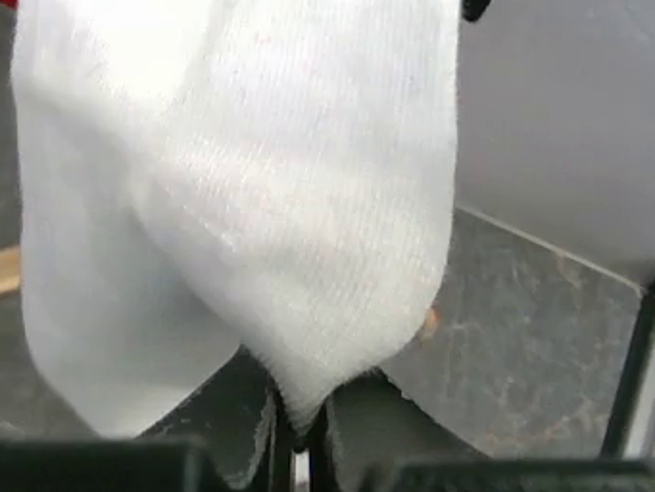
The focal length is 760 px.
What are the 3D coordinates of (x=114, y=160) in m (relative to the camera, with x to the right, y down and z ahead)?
(-0.032, -0.013, 0.113)

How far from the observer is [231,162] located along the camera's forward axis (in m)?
0.096

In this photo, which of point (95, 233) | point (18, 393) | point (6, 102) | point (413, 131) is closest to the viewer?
point (413, 131)

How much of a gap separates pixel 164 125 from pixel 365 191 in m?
0.033

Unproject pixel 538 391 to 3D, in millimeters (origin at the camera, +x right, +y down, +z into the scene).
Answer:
(152, 104, 550)

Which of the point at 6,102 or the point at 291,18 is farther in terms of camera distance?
the point at 6,102

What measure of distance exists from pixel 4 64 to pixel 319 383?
67.9 cm

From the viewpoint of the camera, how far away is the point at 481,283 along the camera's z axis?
0.598 metres

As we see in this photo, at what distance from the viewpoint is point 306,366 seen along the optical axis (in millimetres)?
98

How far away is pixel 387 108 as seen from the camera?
9.3 centimetres

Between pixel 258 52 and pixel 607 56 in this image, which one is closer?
pixel 258 52

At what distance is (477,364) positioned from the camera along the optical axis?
0.557 m

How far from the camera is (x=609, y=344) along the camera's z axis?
1.897 feet

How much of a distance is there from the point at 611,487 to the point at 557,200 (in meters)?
0.632

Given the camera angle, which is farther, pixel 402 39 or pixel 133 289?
pixel 133 289

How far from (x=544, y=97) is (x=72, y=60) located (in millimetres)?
510

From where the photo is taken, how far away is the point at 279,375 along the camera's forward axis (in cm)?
9.7

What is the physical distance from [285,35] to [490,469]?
0.075m

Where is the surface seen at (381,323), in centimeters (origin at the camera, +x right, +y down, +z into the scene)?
(0.7, 0.9, 9.3)

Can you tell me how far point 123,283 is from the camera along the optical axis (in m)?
0.119

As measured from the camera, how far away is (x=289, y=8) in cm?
9.8

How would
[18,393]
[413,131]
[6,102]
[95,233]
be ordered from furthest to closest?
[6,102]
[18,393]
[95,233]
[413,131]
